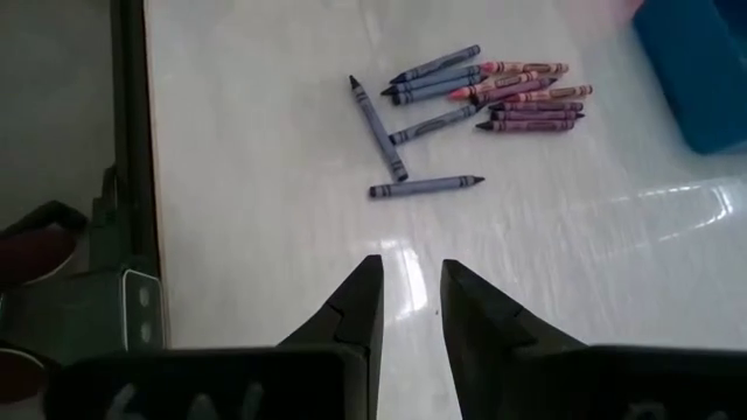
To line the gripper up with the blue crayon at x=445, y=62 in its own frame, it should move 5 centimetres to the right and 6 centimetres up.
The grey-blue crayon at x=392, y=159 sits 17 centimetres from the gripper's fingertips.
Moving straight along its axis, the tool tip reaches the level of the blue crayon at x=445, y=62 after 25 centimetres.
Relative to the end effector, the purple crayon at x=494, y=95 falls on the right.
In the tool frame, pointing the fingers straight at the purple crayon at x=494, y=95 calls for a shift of 9 centimetres to the right and 4 centimetres up.
